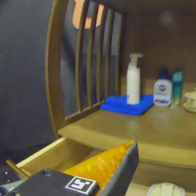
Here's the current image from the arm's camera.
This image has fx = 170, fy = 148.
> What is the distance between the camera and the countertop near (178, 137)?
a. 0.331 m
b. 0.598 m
a. 0.331 m
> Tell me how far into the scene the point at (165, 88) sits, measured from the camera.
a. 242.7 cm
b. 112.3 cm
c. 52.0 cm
c. 52.0 cm
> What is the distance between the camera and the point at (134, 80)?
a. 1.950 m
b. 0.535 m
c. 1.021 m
b. 0.535 m
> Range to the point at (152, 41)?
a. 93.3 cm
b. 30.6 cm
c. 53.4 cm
c. 53.4 cm
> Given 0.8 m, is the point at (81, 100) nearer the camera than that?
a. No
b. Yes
b. Yes
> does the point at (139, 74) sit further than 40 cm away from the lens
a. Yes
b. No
a. Yes
